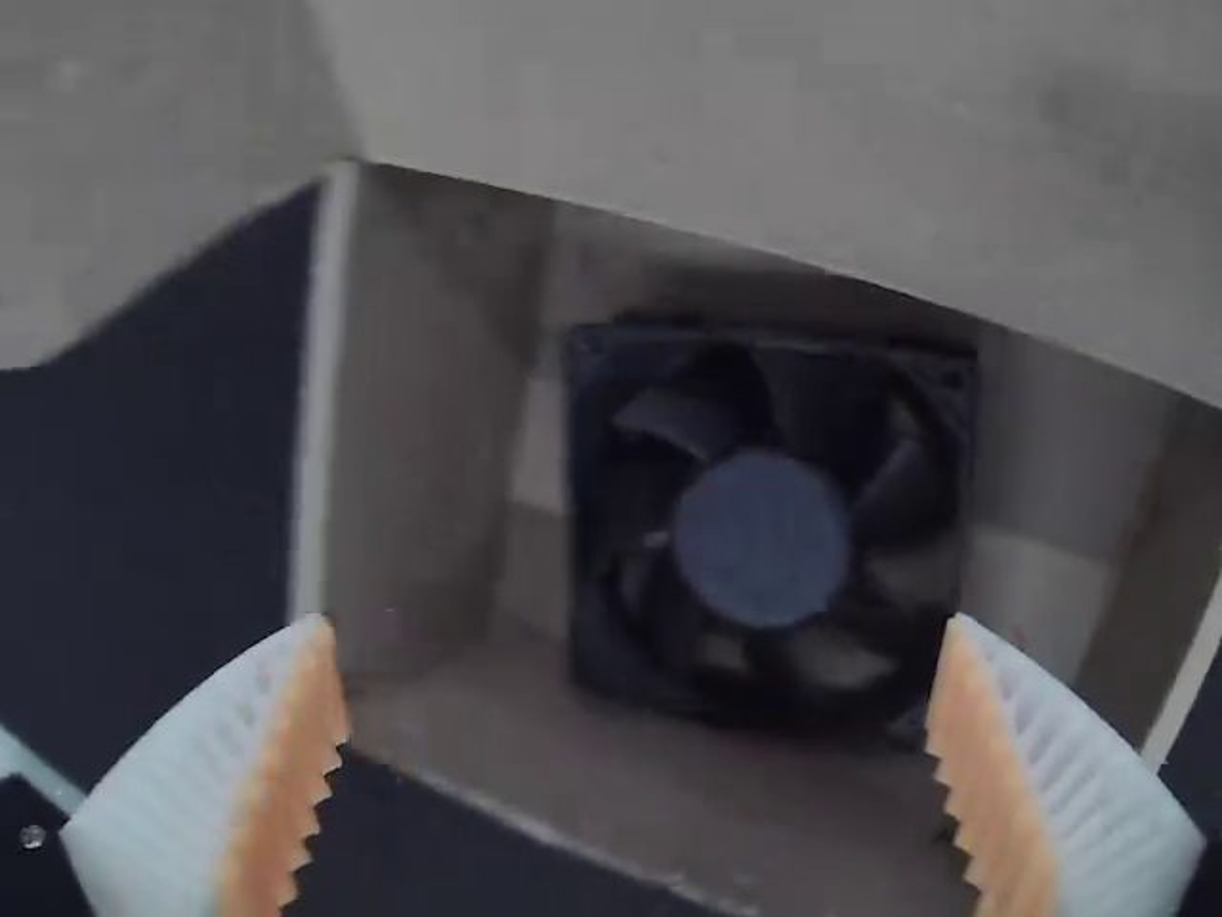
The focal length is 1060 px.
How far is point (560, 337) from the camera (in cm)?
28.1
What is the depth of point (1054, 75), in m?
0.114
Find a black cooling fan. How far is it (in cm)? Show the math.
Position in the image: (770, 528)
Opposite edges: (574, 514), (958, 547)
Apparent size = √((958 − 574)² + (547 − 514)²) = 385 px
Real size ≈ 9.3 cm
Distance from the camera = focal length × real size / apparent size = 1060 × 9.3 / 385 = 25.6 cm
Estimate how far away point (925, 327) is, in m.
0.246
